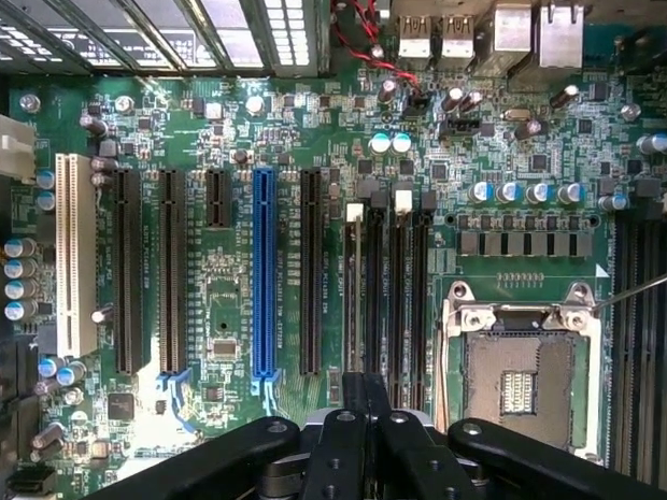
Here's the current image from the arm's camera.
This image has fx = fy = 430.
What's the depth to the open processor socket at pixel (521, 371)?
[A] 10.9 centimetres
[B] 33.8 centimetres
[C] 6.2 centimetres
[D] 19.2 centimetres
D
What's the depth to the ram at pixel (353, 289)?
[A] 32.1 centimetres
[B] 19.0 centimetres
B
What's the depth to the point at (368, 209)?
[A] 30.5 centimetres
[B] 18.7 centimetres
B
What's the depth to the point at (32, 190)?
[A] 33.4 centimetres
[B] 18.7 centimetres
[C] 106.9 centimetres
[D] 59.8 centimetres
B
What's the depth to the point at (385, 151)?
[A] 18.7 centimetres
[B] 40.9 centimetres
A
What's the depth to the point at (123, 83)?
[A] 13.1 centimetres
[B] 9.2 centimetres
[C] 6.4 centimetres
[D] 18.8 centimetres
D
